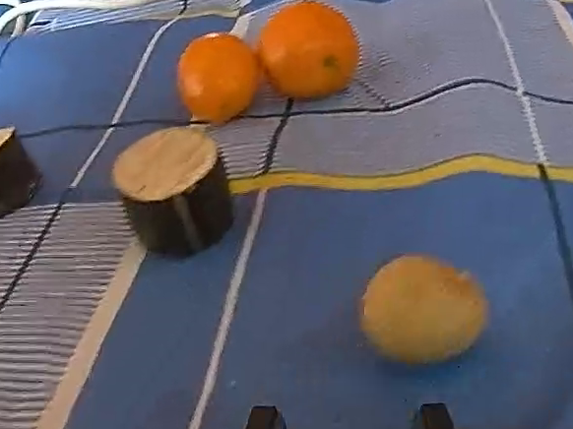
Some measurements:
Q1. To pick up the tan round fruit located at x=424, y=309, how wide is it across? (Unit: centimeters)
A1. About 2.9 cm, judging by the image.

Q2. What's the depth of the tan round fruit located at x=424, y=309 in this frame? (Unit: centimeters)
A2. Close to 13.0 cm.

